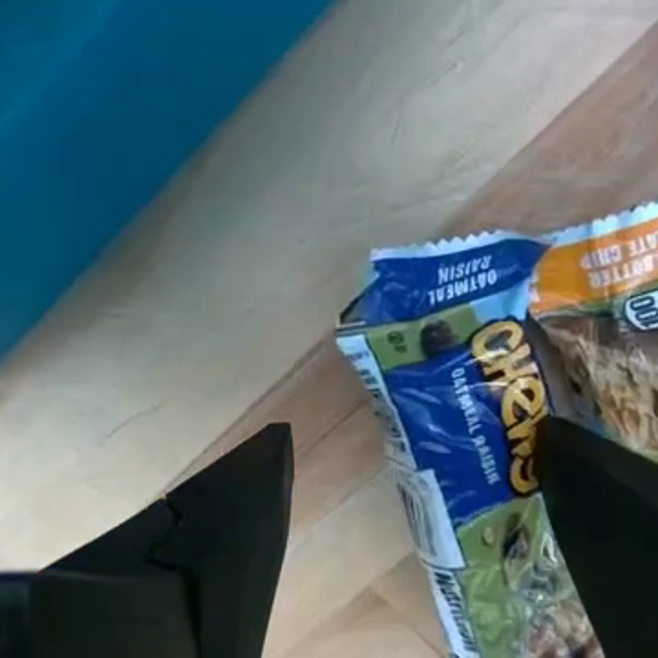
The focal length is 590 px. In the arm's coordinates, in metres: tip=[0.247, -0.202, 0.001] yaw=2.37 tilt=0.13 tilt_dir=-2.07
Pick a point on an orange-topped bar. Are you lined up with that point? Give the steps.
Orange-topped bar: at (655, 339)
Where the gripper would land: (412, 439)
Gap right in the image ≈ 0.042 m
Gap up in the image ≈ 0.020 m
Image right, in the arm's axes = (cos(yaw), sin(yaw)) = (cos(2.37), sin(2.37)) = (-0.717, 0.697)
Image up, in the arm's axes = (-sin(yaw), cos(yaw)) = (-0.697, -0.717)
Move = gap right × image right + gap up × image up = 0.042 × (-0.717, 0.697) + 0.020 × (-0.697, -0.717) = (-0.044, 0.015) m
Target = tip + move = (0.247, -0.202) + (-0.044, 0.015) = (0.203, -0.187) m
Distance to move = √((-0.044)² + 0.015²) = 0.046 m
Lined up (within 0.02 m)? 0.046 ≥ 0.02, so no
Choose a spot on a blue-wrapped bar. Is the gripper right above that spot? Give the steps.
Blue-wrapped bar: at (463, 412)
Where the gripper would land: (412, 439)
Gap right in the image ≈ 0.007 m
Gap up in the image ≈ 0.010 m
Image right, in the arm's axes = (cos(yaw), sin(yaw)) = (cos(2.37), sin(2.37)) = (-0.717, 0.697)
Image up, in the arm's axes = (-sin(yaw), cos(yaw)) = (-0.697, -0.717)
Move = gap right × image right + gap up × image up = 0.007 × (-0.717, 0.697) + 0.010 × (-0.697, -0.717) = (-0.012, -0.002) m
Target = tip + move = (0.247, -0.202) + (-0.012, -0.002) = (0.235, -0.204) m
Distance to move = √((-0.012)² + (-0.002)²) = 0.012 m
Lined up (within 0.02 m)? 0.012 < 0.02, so yes
